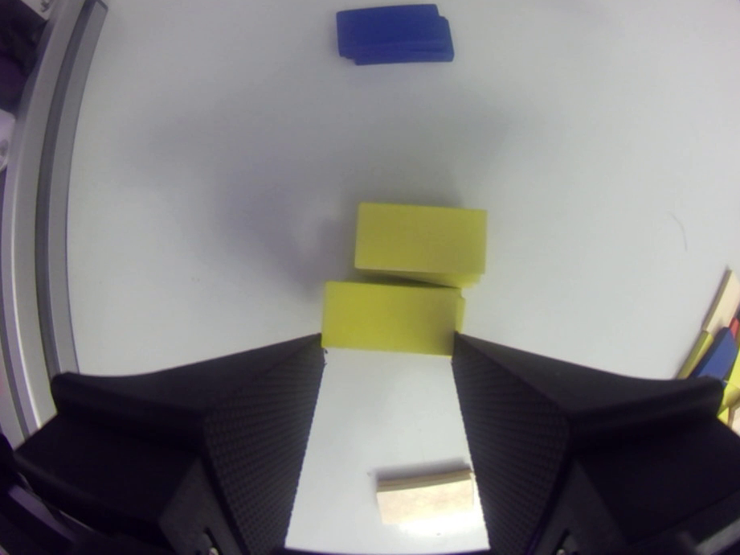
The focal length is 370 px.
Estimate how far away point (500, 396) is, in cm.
8.8
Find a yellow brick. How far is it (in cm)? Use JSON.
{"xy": [419, 242], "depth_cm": 11.6}
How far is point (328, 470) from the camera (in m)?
0.132
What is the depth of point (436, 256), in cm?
11.6
